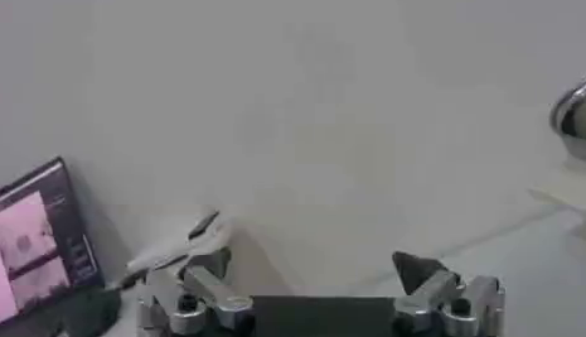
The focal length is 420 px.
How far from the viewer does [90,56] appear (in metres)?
0.708

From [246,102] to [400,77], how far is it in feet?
0.811

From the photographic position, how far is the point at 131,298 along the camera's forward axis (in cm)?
58.8

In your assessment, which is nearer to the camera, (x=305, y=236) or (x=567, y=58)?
(x=567, y=58)

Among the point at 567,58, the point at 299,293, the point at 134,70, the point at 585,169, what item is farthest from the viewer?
the point at 299,293

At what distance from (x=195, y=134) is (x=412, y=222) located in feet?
1.289

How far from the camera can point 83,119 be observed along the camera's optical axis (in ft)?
2.431

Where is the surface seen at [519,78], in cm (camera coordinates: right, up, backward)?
(32.9, 13.0, -59.6)

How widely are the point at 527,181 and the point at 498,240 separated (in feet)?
0.332

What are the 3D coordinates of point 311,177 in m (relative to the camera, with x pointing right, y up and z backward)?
(0.032, -0.014, -0.695)

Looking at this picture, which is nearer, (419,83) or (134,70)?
(419,83)

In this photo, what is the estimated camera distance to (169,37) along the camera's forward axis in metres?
0.674

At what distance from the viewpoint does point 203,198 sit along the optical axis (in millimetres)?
740

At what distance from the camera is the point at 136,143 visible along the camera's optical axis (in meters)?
0.735

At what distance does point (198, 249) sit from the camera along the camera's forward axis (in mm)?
641

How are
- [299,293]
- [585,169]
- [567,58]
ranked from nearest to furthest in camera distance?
[585,169] → [567,58] → [299,293]

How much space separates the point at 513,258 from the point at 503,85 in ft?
0.817

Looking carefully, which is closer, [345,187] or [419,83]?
[419,83]

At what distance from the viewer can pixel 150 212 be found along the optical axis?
2.508 feet

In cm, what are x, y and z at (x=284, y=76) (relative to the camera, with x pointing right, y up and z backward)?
(-1.4, 14.7, -65.8)

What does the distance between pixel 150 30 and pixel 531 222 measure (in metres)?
0.679

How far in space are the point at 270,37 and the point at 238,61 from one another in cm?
6.4

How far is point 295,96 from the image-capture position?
663mm
